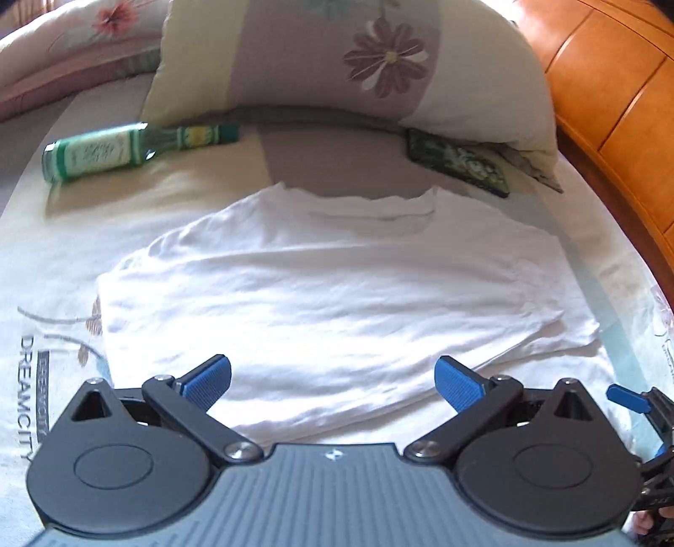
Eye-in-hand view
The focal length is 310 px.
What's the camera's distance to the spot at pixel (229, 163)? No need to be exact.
approximately 307 millimeters

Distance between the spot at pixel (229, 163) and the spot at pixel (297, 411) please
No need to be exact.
approximately 259 millimeters

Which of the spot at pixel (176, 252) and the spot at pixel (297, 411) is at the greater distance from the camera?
the spot at pixel (176, 252)

